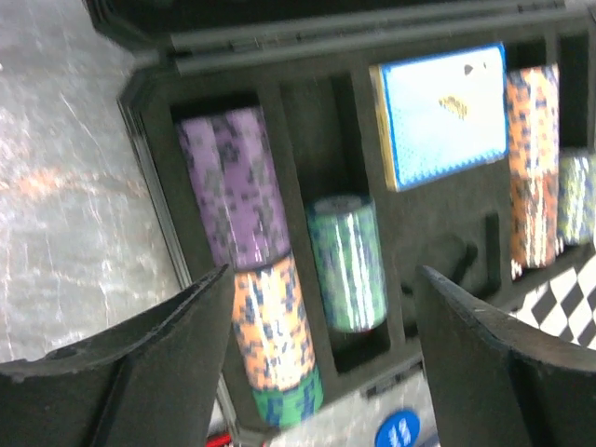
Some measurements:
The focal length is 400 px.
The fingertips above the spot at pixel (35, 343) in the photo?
Yes.
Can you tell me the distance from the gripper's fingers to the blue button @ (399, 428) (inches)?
10.7 in.
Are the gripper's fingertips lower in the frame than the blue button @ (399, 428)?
No.
